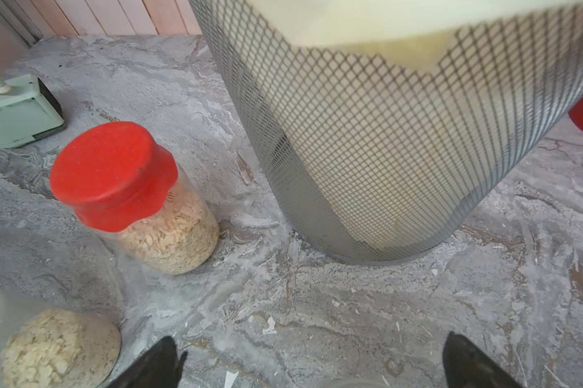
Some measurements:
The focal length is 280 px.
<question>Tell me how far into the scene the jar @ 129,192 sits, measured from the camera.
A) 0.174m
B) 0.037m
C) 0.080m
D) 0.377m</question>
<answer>A</answer>
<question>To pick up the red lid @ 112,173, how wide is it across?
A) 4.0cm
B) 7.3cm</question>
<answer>B</answer>
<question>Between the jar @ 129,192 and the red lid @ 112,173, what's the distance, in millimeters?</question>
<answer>16mm</answer>
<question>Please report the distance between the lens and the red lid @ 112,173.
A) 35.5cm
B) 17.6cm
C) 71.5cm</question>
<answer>B</answer>
